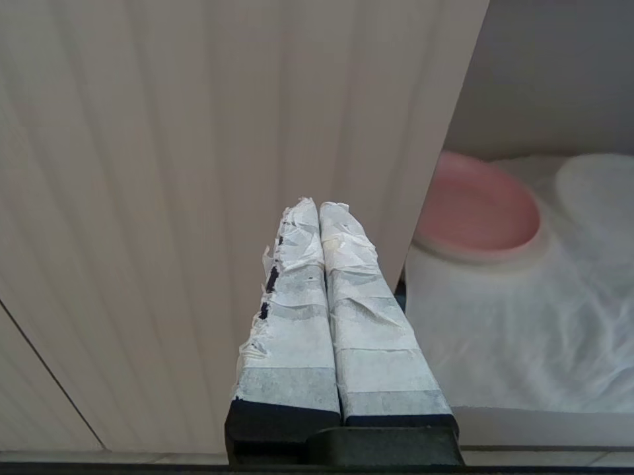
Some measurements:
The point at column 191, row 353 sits 502 mm from the camera.
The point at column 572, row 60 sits 667 mm from the camera.
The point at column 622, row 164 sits 700 mm from the camera.
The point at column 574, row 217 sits 611 mm from the camera.
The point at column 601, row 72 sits 685 mm from the camera.
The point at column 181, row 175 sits 324 mm from the camera.
